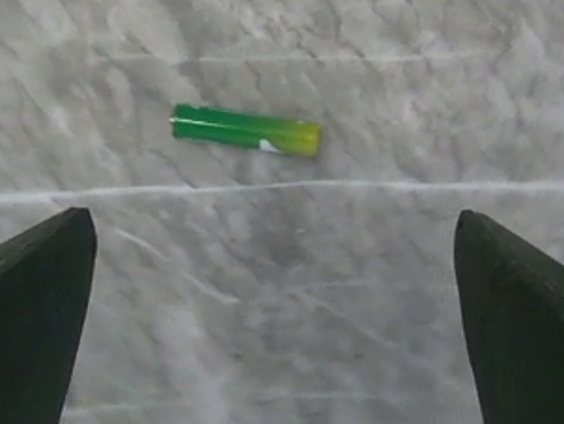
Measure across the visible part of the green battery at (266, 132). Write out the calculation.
Actual size ≈ 4.3 cm
Endpoints: (172, 120), (318, 140)
Size in pixels = sqrt((318 - 172)^2 + (140 - 120)^2) = 147 px
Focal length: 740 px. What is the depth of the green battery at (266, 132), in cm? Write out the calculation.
Distance from the camera = focal length * actual size / size in pixels = 740 * 4.3 / 147 = 21.6 cm
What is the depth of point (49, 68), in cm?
21.6
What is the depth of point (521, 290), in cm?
10.2
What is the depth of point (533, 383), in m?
0.098
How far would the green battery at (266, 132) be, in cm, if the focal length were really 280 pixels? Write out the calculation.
Distance from the camera = focal length * actual size / size in pixels = 280 * 4.3 / 147 = 8.2 cm
